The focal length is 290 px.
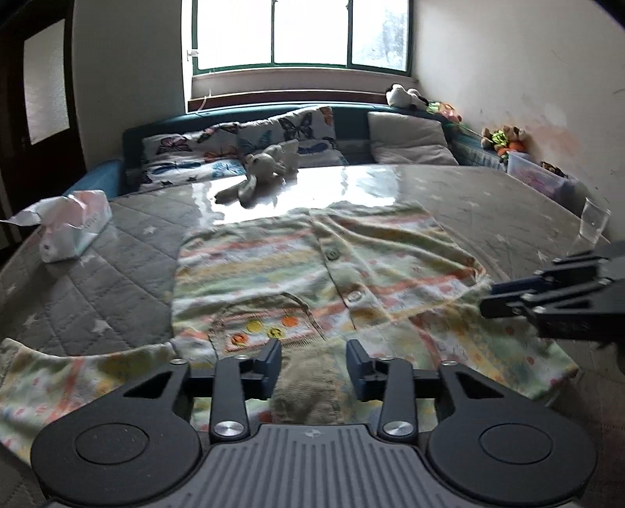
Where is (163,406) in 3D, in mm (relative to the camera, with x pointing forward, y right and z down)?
(63, -40, 36)

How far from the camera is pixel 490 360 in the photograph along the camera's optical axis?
17.9 centimetres

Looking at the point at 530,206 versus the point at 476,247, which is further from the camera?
the point at 530,206

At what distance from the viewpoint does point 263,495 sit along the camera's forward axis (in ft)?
0.132

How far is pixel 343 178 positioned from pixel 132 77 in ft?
5.127

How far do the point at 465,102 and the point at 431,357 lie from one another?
7.841ft

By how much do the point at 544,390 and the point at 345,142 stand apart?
174.1 cm

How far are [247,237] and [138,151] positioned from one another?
5.005ft

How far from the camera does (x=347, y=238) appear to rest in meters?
0.324

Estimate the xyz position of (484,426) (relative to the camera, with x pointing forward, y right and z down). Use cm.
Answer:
(5.4, 4.2, 3.8)

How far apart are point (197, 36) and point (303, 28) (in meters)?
0.878

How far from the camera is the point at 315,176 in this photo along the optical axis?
1.636 ft

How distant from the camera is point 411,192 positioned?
0.453 meters

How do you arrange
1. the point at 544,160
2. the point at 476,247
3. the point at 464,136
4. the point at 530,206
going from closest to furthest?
the point at 476,247 → the point at 530,206 → the point at 544,160 → the point at 464,136

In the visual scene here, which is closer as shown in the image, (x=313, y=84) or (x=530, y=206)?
(x=530, y=206)

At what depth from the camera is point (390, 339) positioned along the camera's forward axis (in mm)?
190

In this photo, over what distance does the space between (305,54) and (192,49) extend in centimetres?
94.1

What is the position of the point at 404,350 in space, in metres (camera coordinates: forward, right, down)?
(0.184, 0.061, 0.053)

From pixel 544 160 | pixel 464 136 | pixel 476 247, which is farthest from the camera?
pixel 464 136

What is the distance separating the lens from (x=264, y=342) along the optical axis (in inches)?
7.82

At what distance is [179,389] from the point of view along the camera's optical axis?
0.241 feet

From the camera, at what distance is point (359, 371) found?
10.0 centimetres

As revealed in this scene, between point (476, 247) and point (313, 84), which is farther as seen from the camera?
point (313, 84)
